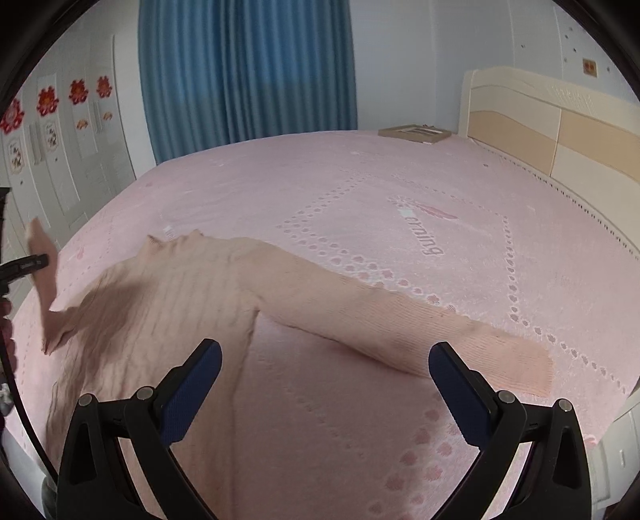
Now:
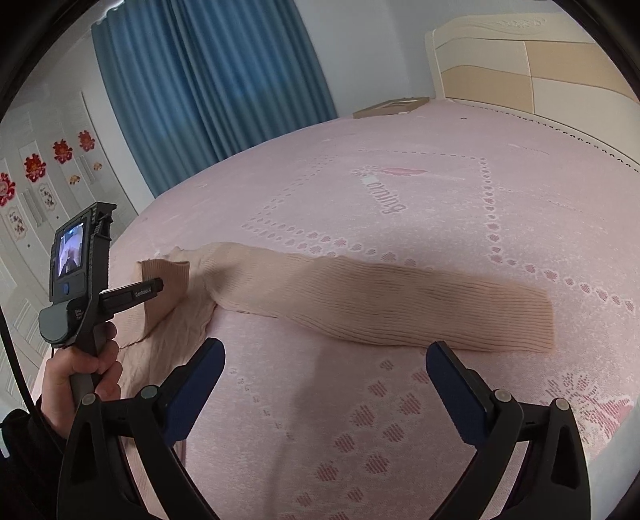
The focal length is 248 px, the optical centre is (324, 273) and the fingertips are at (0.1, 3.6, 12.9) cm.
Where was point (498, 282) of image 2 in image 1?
[515, 338]
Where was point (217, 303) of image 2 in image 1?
[261, 310]
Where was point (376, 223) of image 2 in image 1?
[418, 262]
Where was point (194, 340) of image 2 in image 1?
[232, 345]
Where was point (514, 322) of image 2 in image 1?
[524, 371]
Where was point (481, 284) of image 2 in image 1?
[503, 337]
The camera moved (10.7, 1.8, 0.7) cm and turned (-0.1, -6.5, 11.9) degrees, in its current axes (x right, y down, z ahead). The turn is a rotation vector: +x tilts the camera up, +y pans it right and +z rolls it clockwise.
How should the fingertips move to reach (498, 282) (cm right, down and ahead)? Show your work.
Match in image 1: (515, 338)
Lens distortion: too large to triangulate
Depth by eye ≈ 19.7 cm
Right of the camera ≈ 16.9 cm
Down from the camera ≈ 0.9 cm
From the fingertips = (right, down, depth) - fingertips = (16.9, 0.9, 19.7) - (0.1, 3.6, 12.9) = (16.8, -2.7, 6.8) cm
If I closed now, would that point be between the fingertips? no
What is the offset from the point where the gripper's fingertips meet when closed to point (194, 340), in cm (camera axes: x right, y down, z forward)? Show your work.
Match in image 1: (232, 345)
Lens distortion: too large to triangulate
Depth by eye ≈ 25.6 cm
Right of the camera ≈ -15.3 cm
Down from the camera ≈ 7.9 cm
From the fingertips = (right, down, depth) - fingertips = (-15.3, 7.9, 25.6) - (0.1, 3.6, 12.9) = (-15.4, 4.3, 12.7) cm
If I closed now, would that point be between the fingertips? no
